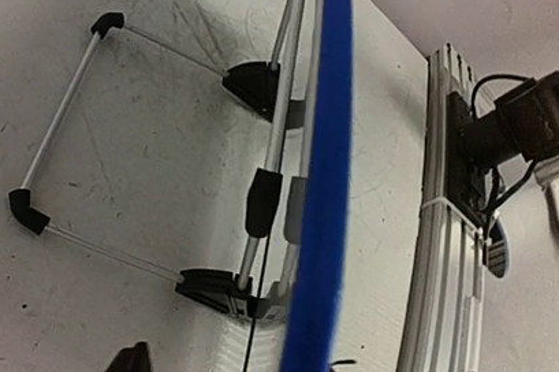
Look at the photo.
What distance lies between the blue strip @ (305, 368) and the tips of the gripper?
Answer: Roughly 2.1 in.
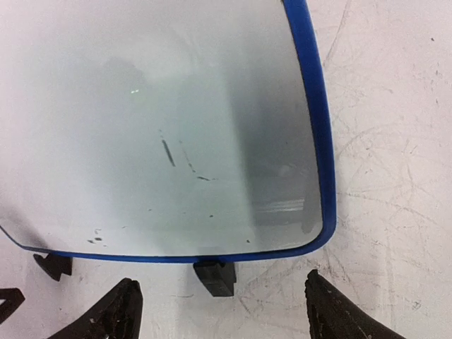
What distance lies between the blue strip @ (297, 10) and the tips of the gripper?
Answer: Roughly 4.1 in.
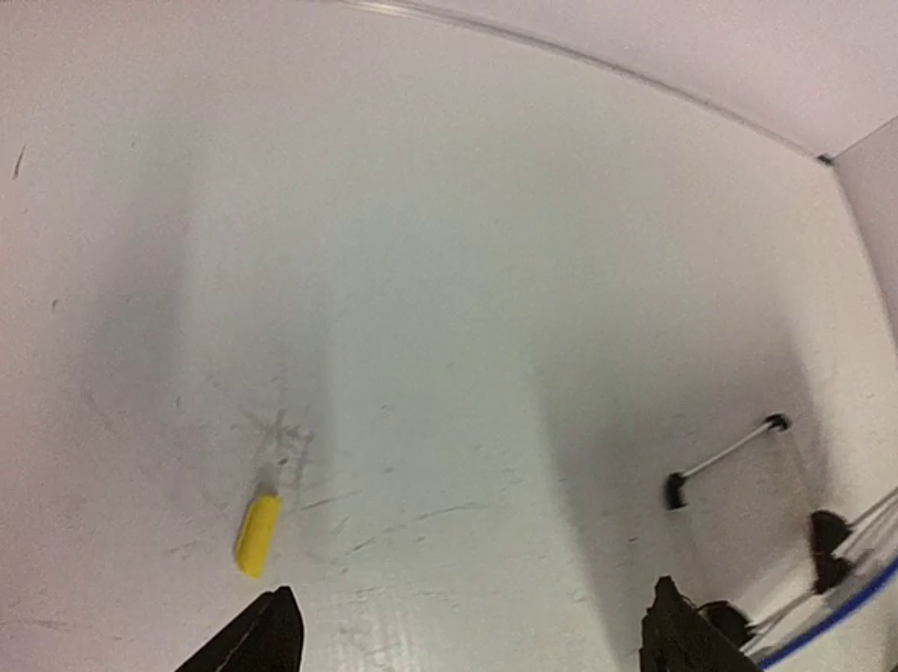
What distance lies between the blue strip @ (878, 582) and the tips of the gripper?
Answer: Roughly 6.1 in.
